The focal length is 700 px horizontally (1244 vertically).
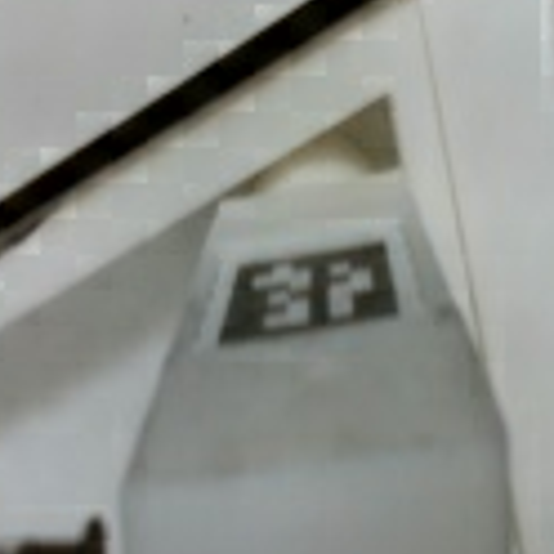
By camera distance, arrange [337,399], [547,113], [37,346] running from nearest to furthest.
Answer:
[337,399], [547,113], [37,346]

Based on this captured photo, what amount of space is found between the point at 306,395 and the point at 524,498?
0.231ft

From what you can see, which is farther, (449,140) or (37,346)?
(37,346)

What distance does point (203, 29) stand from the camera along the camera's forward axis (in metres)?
0.114

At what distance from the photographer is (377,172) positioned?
4.69 inches

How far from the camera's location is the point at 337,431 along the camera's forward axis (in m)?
0.061

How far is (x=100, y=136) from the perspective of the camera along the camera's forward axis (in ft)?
0.393

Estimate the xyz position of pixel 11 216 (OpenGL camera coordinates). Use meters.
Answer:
(-0.046, 0.006, -0.124)

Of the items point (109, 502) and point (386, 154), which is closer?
point (386, 154)

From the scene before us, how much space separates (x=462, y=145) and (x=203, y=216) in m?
0.056

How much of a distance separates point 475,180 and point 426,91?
0.012 meters

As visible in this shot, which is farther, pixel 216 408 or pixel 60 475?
pixel 60 475

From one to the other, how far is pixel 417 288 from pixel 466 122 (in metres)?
0.046

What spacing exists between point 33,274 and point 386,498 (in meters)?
0.083

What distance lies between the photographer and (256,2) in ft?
0.371

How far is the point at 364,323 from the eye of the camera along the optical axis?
6.8 cm

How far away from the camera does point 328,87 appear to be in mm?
114

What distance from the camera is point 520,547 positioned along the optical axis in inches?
4.86

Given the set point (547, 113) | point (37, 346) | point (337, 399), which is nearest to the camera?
point (337, 399)

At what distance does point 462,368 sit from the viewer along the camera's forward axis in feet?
0.214

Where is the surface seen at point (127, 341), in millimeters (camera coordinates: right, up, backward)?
(-32, -8, -150)

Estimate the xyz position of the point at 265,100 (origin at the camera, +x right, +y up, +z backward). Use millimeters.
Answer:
(-2, 16, -115)
